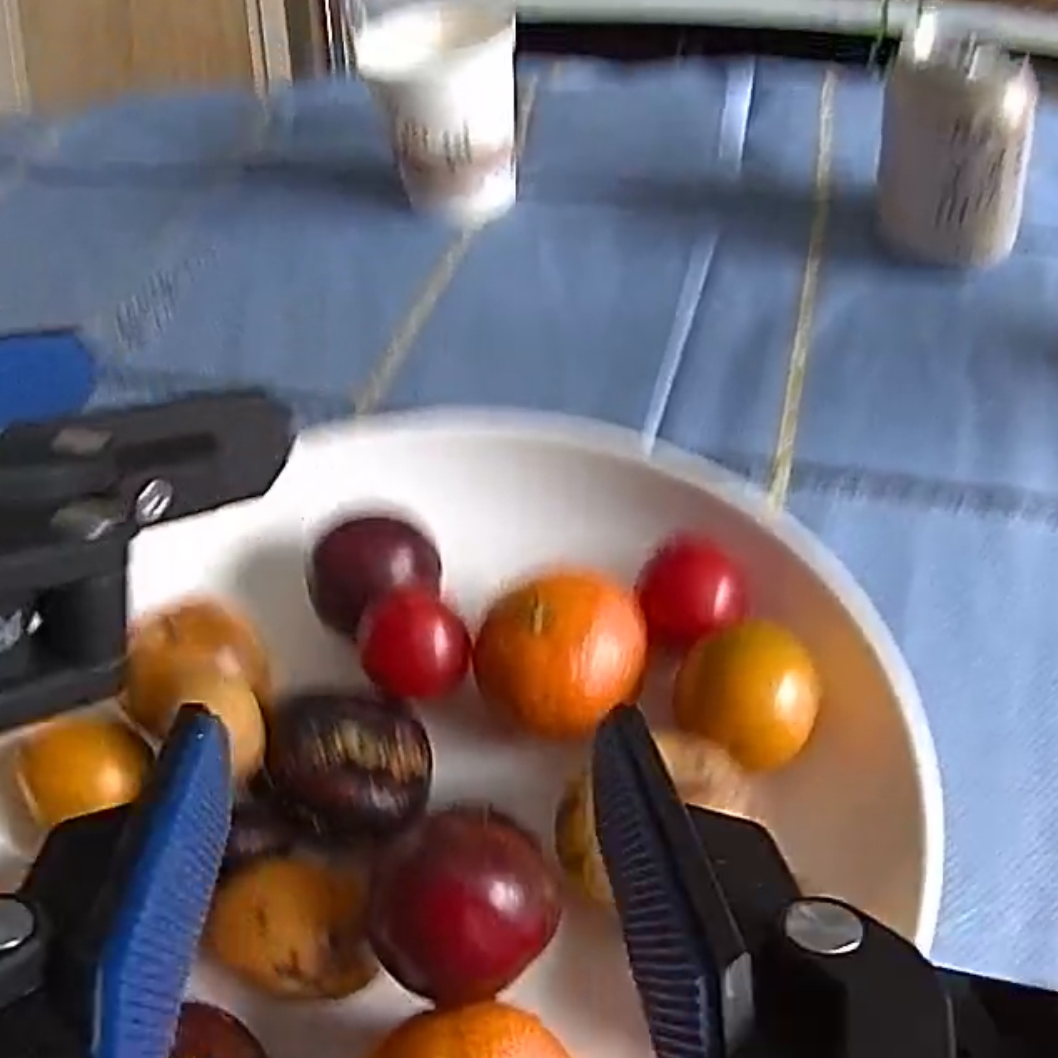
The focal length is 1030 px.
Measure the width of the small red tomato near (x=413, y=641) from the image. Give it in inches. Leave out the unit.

1.1

